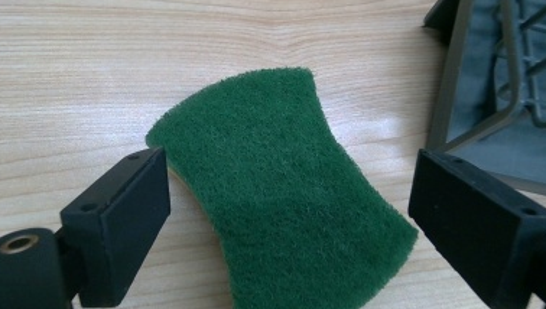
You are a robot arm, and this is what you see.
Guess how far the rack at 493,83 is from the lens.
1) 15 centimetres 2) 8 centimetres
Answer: 1) 15 centimetres
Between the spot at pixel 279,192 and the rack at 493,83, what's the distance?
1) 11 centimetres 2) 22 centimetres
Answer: 1) 11 centimetres
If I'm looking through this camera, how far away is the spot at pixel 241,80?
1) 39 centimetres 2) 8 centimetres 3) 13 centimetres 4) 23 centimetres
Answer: 3) 13 centimetres
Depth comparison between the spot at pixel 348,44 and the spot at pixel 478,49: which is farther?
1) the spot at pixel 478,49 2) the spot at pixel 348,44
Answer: 2) the spot at pixel 348,44
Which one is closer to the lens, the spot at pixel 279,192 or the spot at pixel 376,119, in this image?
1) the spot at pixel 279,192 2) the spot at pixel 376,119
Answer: 1) the spot at pixel 279,192
